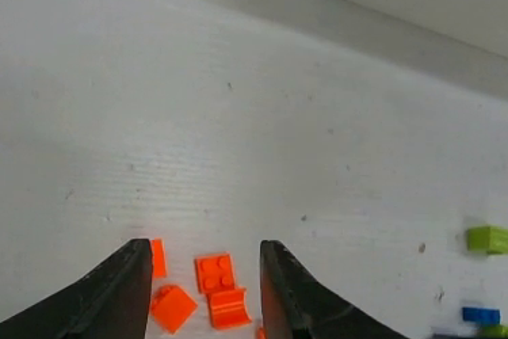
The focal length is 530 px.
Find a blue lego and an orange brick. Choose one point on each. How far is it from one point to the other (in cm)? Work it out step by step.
Blue lego: at (484, 317), depth ≈ 27.2 cm
Orange brick: at (171, 308), depth ≈ 21.5 cm
Offset across the image ≈ 15.6 cm
Depth offset = 27.2 - 21.5 = 5.7 cm
Distance = √(offset across the image² + depth offset²) = √(15.6² + 5.7²) = 16.6 cm
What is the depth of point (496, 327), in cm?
27.8
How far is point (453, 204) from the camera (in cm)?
29.2
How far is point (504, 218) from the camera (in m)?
0.303
